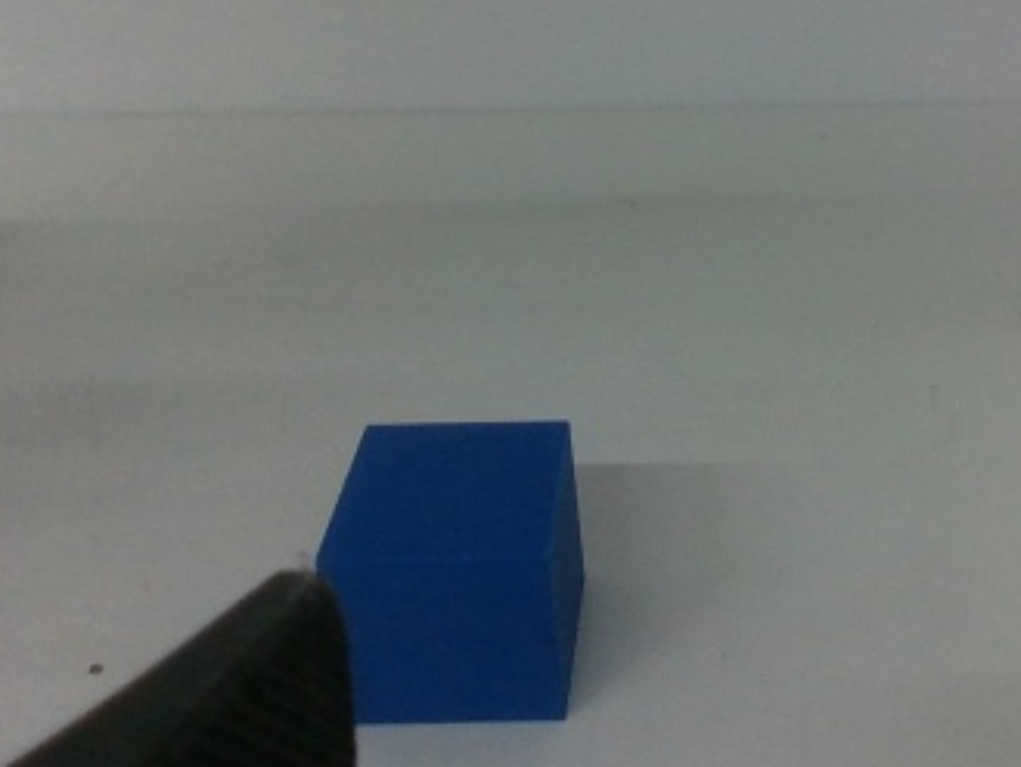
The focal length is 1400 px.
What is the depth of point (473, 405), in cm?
43.0
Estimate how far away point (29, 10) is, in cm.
61.4
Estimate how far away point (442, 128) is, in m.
0.62
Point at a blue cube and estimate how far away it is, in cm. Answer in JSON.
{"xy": [460, 569], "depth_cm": 28.9}
